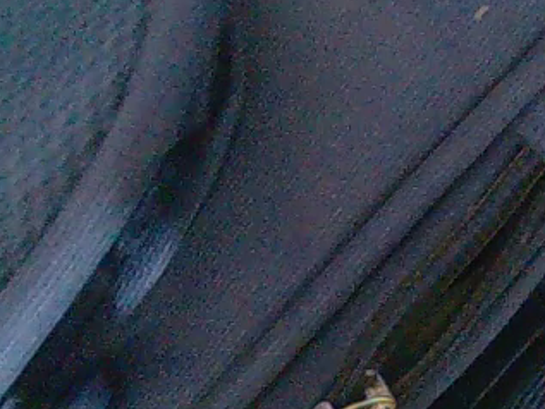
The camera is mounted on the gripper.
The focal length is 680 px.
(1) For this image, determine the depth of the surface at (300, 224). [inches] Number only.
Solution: 3.4
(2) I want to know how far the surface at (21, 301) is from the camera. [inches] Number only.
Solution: 3.2
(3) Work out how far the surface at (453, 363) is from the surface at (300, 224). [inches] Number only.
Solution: 1.0
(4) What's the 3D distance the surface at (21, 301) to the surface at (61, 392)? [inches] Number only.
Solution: 0.6
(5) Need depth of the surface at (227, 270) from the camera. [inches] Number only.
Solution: 3.5
